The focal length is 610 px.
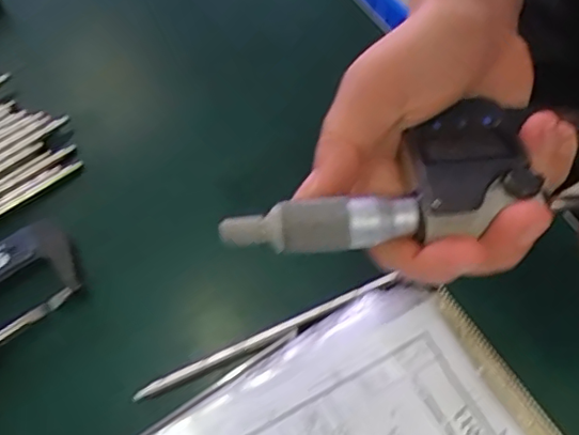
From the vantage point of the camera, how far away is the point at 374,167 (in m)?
0.233

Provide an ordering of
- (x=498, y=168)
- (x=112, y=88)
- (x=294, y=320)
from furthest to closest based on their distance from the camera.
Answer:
(x=112, y=88)
(x=294, y=320)
(x=498, y=168)

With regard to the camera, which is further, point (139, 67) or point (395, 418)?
point (139, 67)

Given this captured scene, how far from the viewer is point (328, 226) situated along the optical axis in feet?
0.689

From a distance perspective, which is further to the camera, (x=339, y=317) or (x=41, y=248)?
(x=41, y=248)

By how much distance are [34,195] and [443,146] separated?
247 millimetres

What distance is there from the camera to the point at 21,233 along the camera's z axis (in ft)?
1.124

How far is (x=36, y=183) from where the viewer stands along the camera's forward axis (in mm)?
361

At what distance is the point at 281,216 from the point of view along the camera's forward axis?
0.210 meters

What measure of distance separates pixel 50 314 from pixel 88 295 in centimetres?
2.1

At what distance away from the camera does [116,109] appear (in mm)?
467

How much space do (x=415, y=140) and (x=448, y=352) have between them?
0.271ft

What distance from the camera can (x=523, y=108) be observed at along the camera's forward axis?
248 millimetres

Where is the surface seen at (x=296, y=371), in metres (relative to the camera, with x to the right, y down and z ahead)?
(0.003, 0.058, 0.229)

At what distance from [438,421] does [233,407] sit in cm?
7.5

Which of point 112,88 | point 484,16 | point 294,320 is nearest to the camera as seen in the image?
point 484,16

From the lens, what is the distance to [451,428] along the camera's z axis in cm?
22.0

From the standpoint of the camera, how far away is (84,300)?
0.336 meters

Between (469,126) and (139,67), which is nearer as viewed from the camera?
(469,126)

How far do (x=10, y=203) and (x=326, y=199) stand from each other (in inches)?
8.66

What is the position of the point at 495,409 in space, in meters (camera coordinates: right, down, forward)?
(0.077, 0.072, 0.224)

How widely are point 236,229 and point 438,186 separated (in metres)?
0.071

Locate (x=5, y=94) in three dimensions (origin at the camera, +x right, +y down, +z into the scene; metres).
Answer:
(-0.177, -0.077, 0.391)
